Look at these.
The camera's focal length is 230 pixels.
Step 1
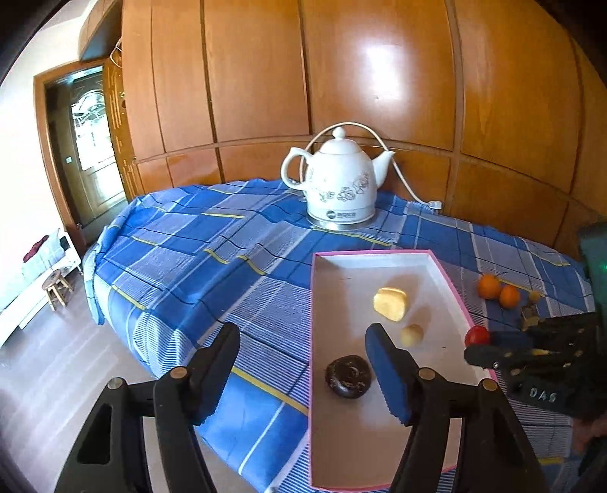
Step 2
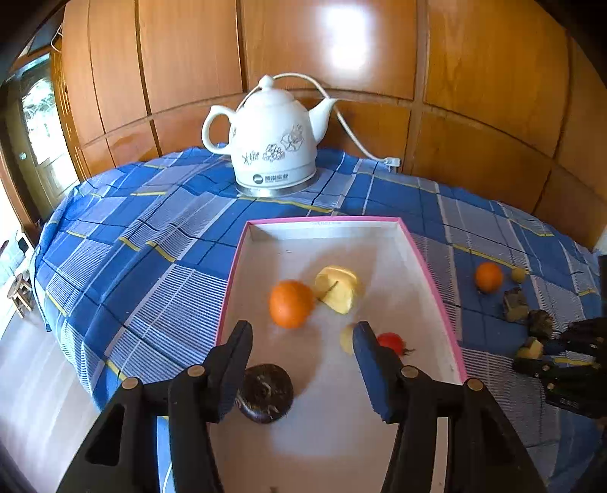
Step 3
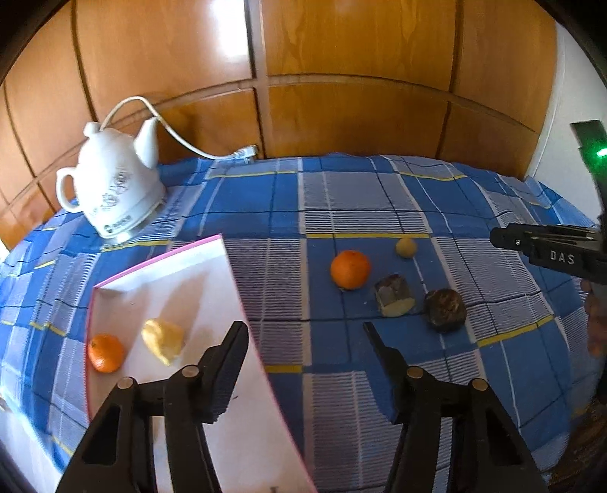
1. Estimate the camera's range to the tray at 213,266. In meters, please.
0.245 meters
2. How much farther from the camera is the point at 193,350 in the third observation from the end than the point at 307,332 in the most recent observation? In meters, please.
0.045 meters
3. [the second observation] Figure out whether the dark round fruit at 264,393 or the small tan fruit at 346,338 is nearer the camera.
The dark round fruit
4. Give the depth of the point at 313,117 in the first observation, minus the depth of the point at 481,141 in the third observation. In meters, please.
0.162 meters
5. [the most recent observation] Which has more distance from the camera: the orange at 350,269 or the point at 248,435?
The orange at 350,269
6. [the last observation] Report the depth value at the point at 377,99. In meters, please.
0.345 meters
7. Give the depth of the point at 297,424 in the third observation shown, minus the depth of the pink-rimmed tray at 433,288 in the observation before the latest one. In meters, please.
-0.041 meters
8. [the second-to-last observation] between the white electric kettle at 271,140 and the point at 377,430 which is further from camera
The white electric kettle at 271,140
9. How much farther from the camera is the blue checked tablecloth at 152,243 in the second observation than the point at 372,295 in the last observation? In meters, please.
0.043 meters
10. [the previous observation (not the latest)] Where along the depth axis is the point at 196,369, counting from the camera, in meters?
0.073 meters
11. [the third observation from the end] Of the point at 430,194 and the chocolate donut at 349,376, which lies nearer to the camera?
The chocolate donut at 349,376
